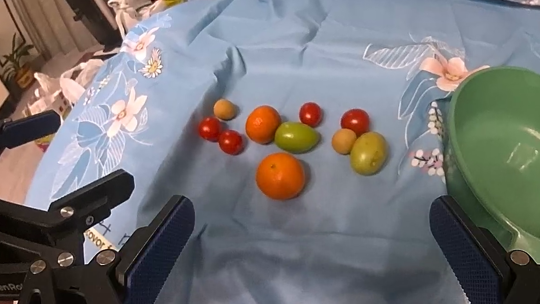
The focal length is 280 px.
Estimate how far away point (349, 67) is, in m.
0.38
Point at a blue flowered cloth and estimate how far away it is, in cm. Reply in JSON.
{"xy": [330, 290], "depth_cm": 19.5}
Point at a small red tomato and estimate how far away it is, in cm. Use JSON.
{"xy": [356, 120], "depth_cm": 30.1}
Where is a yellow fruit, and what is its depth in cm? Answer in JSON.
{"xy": [343, 139], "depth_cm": 28.9}
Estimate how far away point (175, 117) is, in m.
0.36
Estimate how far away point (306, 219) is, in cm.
25.2
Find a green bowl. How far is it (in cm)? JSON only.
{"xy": [532, 164], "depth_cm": 24.8}
